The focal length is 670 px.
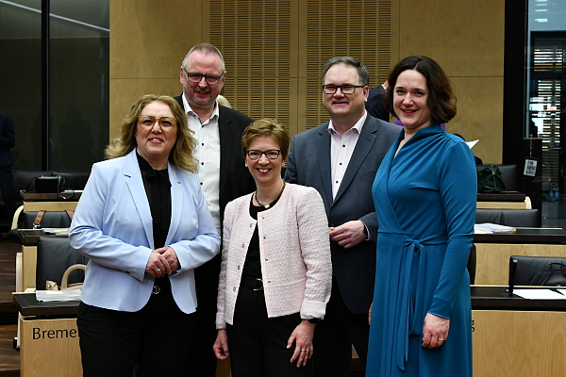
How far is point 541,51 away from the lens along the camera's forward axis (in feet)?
31.6

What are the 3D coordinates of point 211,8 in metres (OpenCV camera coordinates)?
(-1.09, -2.74, 10.20)

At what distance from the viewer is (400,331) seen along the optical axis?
2.34 metres

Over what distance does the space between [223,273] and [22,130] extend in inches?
373

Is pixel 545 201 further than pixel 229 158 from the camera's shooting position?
Yes

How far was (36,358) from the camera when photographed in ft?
10.3

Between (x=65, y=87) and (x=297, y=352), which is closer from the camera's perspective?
(x=297, y=352)

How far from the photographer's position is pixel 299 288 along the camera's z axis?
259cm

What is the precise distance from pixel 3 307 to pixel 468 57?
718 cm

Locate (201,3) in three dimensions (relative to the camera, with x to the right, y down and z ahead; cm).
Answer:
(-124, -282, 1020)

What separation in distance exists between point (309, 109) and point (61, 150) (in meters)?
4.26

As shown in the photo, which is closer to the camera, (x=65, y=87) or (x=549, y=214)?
(x=549, y=214)

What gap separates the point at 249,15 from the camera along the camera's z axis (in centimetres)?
1020

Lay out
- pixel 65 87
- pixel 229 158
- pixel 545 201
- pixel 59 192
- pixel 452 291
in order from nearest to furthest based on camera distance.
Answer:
pixel 452 291
pixel 229 158
pixel 59 192
pixel 545 201
pixel 65 87

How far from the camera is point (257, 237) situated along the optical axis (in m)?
2.62

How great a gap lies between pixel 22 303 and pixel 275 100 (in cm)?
735

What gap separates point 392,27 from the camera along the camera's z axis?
988 cm

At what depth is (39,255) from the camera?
12.8 ft

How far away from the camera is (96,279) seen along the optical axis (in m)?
2.54

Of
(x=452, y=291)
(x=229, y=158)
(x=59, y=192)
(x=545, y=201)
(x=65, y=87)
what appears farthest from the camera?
(x=65, y=87)

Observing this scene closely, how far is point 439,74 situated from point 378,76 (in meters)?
7.73

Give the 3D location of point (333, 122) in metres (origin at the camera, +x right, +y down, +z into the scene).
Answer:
(0.22, -0.29, 2.95)

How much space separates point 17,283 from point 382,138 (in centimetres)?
306
